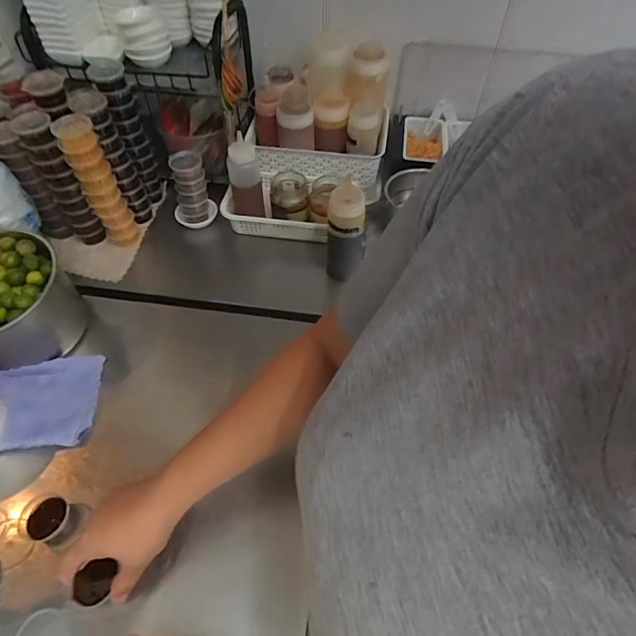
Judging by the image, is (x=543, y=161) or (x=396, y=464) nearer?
(x=543, y=161)

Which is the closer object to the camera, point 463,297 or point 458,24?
point 463,297

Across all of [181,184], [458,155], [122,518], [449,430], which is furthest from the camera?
[181,184]

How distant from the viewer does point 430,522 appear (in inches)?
7.57

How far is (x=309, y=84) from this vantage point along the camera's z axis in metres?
0.762

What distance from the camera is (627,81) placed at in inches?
7.12

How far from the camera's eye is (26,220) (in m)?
0.627

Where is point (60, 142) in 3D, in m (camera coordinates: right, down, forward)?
(-0.346, -0.236, 0.577)

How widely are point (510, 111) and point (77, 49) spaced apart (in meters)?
0.743

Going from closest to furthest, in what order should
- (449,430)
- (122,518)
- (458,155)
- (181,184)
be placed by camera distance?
(449,430) → (458,155) → (122,518) → (181,184)

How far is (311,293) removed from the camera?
832 millimetres

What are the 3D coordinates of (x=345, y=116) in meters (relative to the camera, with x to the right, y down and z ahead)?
(0.047, -0.342, 0.728)

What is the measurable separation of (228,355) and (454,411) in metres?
0.525

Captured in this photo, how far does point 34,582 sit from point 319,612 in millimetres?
400

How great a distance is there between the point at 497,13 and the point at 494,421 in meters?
0.823

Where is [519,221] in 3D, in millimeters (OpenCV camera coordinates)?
(93, -45, 198)

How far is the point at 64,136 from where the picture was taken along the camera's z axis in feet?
1.879

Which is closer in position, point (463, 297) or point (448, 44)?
point (463, 297)

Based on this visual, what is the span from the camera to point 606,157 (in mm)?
178

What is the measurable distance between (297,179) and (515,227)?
23.09 inches

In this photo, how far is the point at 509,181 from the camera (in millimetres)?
201

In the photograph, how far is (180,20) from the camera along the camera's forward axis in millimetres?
725

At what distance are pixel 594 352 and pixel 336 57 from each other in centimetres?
71.2
